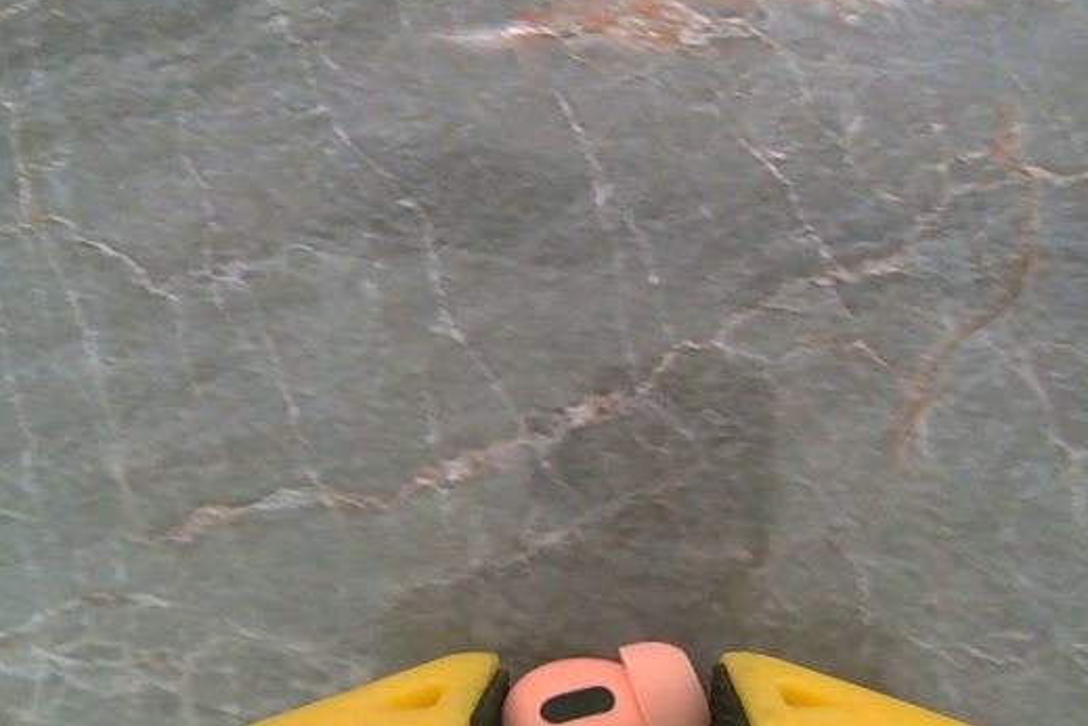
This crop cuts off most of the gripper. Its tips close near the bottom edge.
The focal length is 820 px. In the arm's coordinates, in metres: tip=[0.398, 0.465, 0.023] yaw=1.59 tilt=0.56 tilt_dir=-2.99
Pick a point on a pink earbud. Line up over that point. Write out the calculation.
Pink earbud: pixel (598, 712)
Going straight down, the gripper lands at: (613, 691)
Error right in the image ≈ -0.001 m
Error up in the image ≈ 0.000 m
Image right, in the arm's axes = (cos(yaw), sin(yaw)) = (cos(1.59), sin(1.59)) = (-0.019, 1.000)
Image up, in the arm's axes = (-sin(yaw), cos(yaw)) = (-1.000, -0.019)
Move = error right · image right + error up · image up = -0.001 · (-0.019, 1.000) + 0.000 · (-1.000, -0.019) = (0.000, -0.001) m
New position = tip + move = (0.398, 0.465) + (0.000, -0.001) = (0.398, 0.464) m
Length of the move = √(0.000² + (-0.001)²) = 0.001 m
Lined up already (within 0.02 m)? 0.001 < 0.02, so yes
